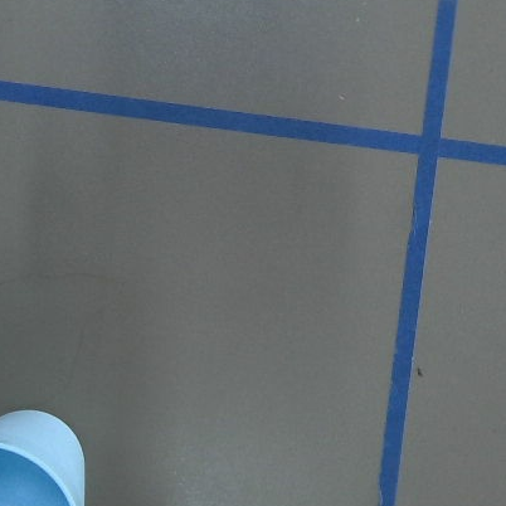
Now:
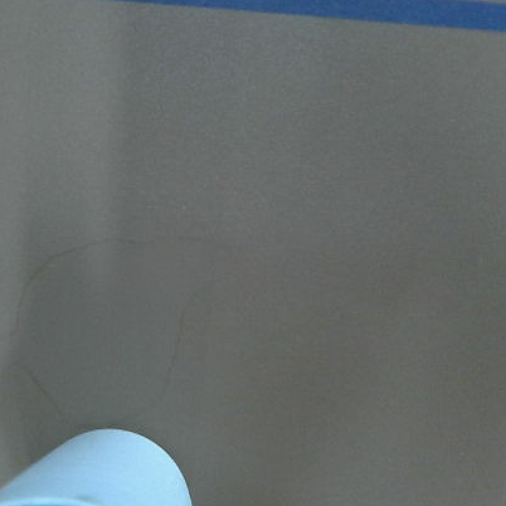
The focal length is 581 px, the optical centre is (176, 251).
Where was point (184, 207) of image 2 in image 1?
[85, 252]
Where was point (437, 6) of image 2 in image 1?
[260, 120]
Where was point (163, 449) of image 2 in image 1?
[65, 424]
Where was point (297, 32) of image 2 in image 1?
[166, 133]
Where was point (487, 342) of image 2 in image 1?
[291, 349]
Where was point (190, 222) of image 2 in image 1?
[89, 263]
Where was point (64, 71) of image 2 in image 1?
[1, 153]
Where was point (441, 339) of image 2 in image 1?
[260, 347]
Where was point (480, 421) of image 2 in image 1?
[285, 403]
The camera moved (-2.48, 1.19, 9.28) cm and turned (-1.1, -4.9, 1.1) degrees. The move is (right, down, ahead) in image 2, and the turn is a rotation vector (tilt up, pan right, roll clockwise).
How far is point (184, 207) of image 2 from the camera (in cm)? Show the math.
Same point in image 1: (85, 252)
Lens distortion: small
Without the rotation = (85, 252) rotated by (1.1, 4.9, -1.1) degrees = (135, 242)
Disparity in x = 135 - 184 = -49 px
Pixels from centre = 135 - 176 = -41 px
Depth = (focal length · move right - pixels from centre · move ahead) / disparity = (581 · (-2.48) - (-41) · 9.28) / (-49) = (-1440.88 - (-380.48)) / (-49) = -1060.4 / (-49) = 21.6 cm
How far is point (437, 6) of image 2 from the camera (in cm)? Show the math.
Same point in image 1: (260, 120)
Lens distortion: small
Without the rotation = (260, 120) rotated by (1.1, 4.9, -1.1) degrees = (309, 104)
Disparity in x = 309 - 437 = -128 px
Pixels from centre = 309 - 176 = 133 px
Depth = (focal length · move right - pixels from centre · move ahead) / disparity = (581 · (-2.48) - 133 · 9.28) / (-128) = (-1440.88 - 1234.24) / (-128) = -2675.12 / (-128) = 20.9 cm
